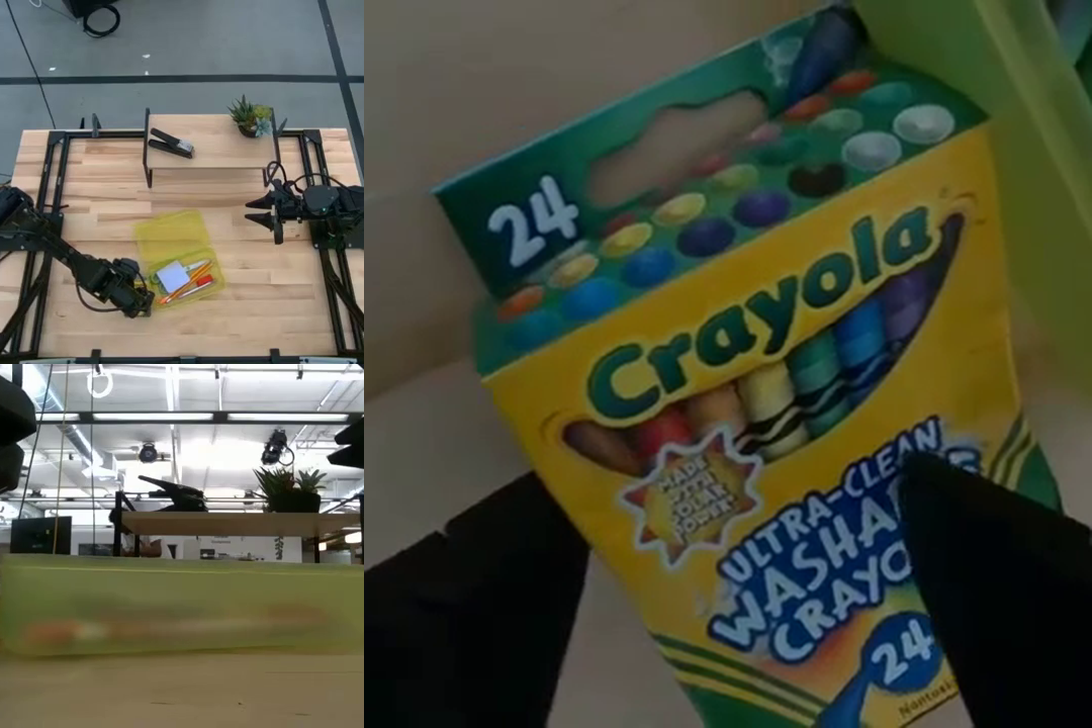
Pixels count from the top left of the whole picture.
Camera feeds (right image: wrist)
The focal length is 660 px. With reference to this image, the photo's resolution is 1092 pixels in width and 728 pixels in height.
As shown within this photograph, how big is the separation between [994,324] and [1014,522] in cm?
3.2

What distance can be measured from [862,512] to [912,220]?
1.69 inches

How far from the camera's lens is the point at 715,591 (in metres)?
0.095

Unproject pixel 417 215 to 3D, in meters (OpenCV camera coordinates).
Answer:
(-0.044, -0.021, 0.090)

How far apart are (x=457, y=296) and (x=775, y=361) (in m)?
0.048

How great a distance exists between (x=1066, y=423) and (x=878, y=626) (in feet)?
0.217

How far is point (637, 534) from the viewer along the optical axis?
0.088 meters

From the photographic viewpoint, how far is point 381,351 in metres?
0.094

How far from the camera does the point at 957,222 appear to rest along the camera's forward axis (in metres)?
0.088

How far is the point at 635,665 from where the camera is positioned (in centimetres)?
12.6

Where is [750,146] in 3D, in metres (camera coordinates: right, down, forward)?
(0.003, -0.030, 0.091)

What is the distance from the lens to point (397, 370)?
95mm

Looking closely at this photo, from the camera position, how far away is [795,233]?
0.262 ft

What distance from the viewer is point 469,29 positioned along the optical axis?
85 mm
